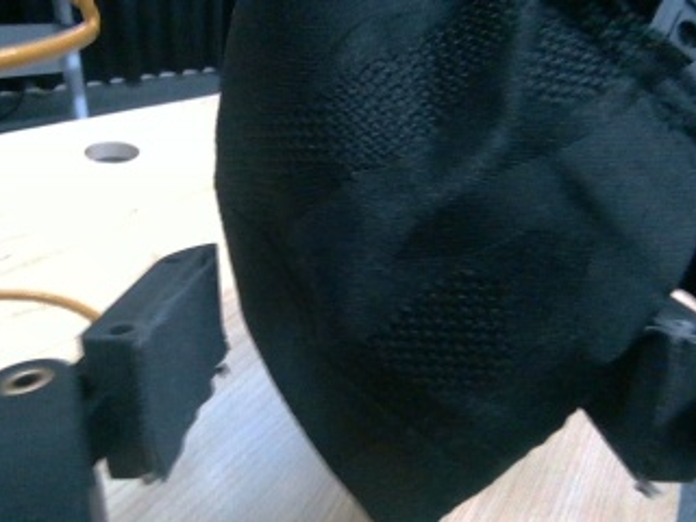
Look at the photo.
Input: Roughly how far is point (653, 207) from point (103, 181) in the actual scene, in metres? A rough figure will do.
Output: 0.43
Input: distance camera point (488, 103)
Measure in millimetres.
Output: 78
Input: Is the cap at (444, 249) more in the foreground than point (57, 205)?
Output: Yes
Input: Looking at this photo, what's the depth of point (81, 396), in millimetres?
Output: 66
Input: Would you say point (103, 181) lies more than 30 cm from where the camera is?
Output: Yes
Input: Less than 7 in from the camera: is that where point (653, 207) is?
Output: Yes
